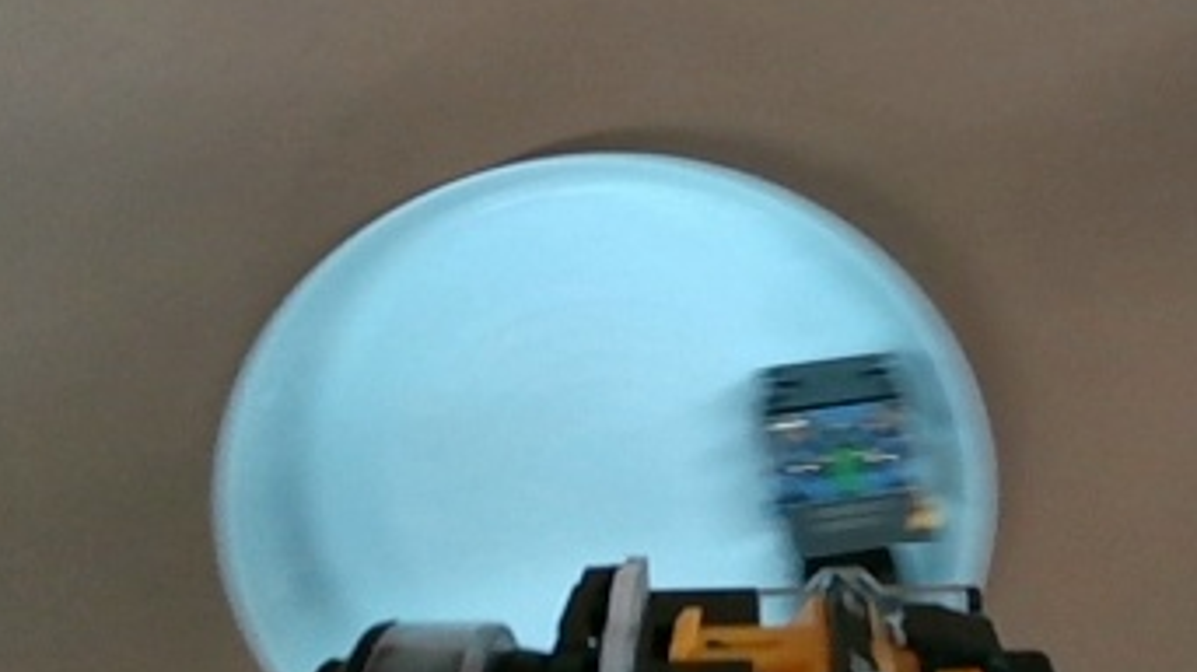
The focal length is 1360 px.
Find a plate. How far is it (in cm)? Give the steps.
Position in the image: (467, 393)
Edges: (214, 454), (960, 352)
Size in the image = √((960 − 214)² + (454 − 352)²) = 753 px
True size ≈ 17.6 cm
Depth = focal length × true size / size in the image = 1360 × 17.6 / 753 = 31.8 cm
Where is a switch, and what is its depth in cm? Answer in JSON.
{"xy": [841, 442], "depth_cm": 31.7}
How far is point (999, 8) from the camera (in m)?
0.322
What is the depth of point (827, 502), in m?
0.317
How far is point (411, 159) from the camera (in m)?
0.320
